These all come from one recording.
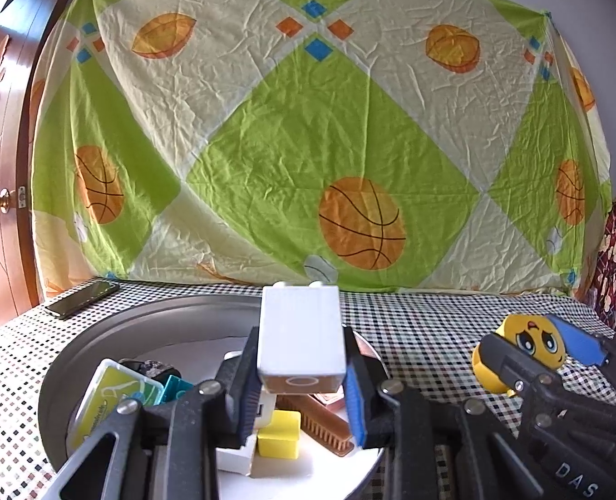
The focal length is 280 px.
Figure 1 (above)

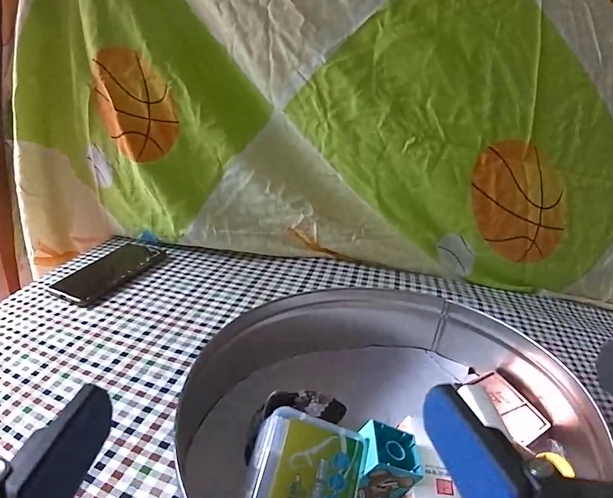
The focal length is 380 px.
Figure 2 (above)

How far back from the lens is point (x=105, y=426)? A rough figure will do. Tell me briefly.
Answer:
About 87 millimeters.
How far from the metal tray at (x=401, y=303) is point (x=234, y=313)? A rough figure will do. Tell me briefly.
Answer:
Approximately 169 millimeters.
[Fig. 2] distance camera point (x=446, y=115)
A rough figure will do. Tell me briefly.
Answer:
The camera is 405 millimeters from point (x=446, y=115).
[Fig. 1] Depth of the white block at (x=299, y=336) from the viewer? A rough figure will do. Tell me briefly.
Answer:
I'd say 98 millimeters.
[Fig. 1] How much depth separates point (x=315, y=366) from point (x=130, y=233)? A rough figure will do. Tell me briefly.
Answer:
I'd say 367 millimeters.
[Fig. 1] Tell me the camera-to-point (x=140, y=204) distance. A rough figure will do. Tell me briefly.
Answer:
Looks like 451 millimeters.
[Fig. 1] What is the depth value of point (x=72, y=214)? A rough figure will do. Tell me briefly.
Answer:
About 443 millimeters.
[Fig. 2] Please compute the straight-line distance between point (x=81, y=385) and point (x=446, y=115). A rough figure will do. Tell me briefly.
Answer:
Best guess: 462 millimeters.
